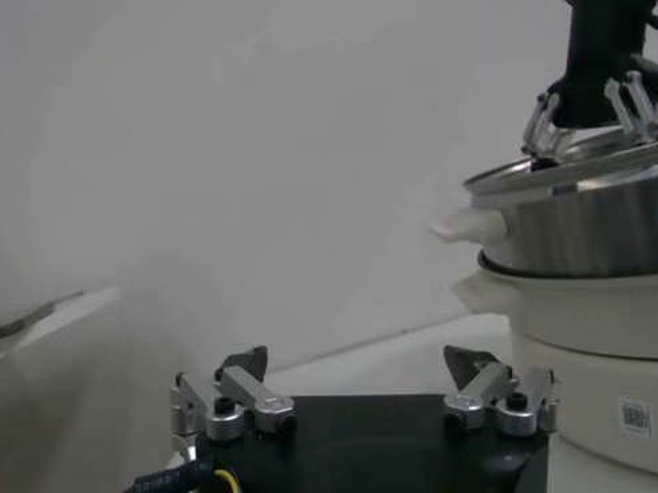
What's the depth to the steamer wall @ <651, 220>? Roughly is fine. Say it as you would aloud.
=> twenty-four centimetres
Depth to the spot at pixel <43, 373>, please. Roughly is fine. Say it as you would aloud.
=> seventy-three centimetres
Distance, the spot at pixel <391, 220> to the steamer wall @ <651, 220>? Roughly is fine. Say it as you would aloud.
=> forty-five centimetres
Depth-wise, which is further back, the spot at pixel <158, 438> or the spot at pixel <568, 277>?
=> the spot at pixel <158, 438>
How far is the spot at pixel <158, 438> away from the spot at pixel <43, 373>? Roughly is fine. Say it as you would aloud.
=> twenty-two centimetres
